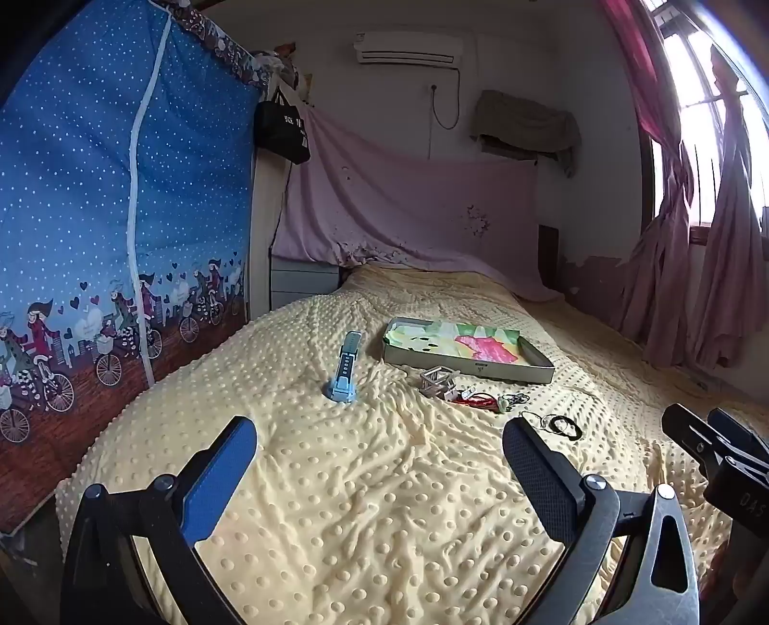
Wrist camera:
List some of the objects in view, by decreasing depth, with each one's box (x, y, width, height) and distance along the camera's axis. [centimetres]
pink cloth sheet: [273, 108, 286, 193], 170.3 cm
gray drawer cabinet: [271, 257, 69, 53], 163.1 cm
brown folded cloth: [471, 90, 110, 87], 150.0 cm
black tote bag: [254, 88, 56, 76], 109.7 cm
rectangular metal tray: [384, 317, 171, 67], 50.4 cm
red cord: [453, 393, 46, 19], 44.1 cm

